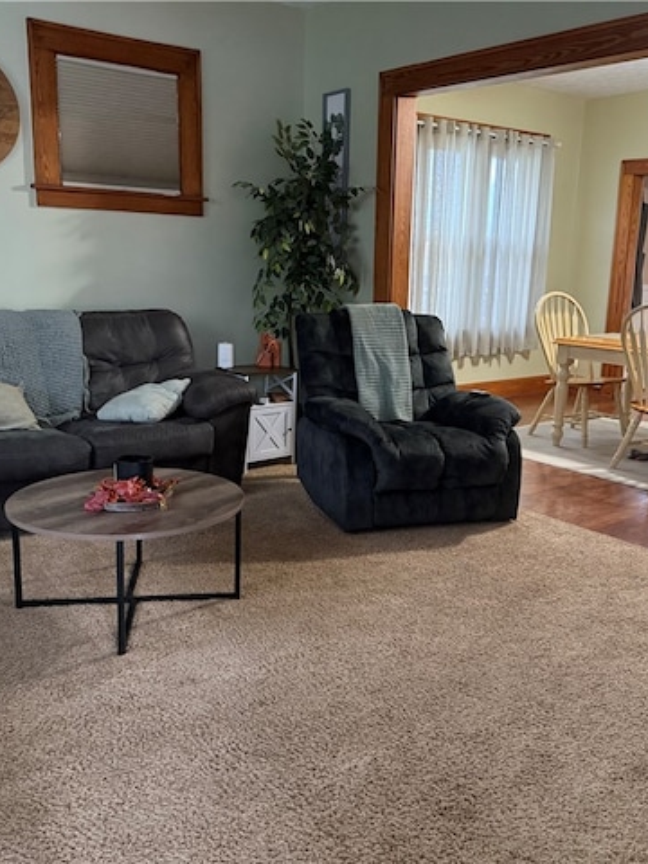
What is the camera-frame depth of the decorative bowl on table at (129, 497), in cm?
251.6
